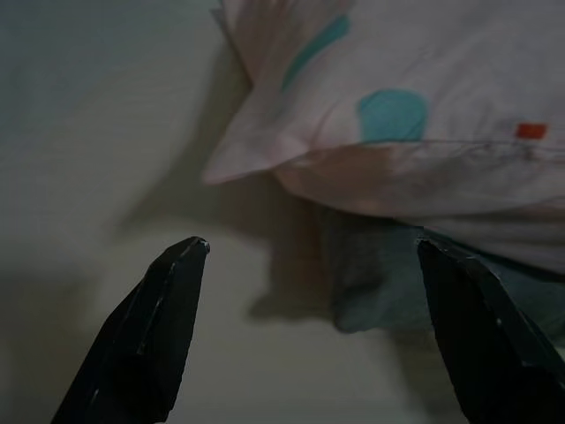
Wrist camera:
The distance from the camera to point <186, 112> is 44.4cm.
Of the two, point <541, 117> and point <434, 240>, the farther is point <541, 117>.
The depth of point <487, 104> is 16.2cm.
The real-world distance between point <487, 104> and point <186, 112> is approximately 36.1cm.
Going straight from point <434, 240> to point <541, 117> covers 10.5cm.
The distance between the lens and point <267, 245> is 38.1cm.
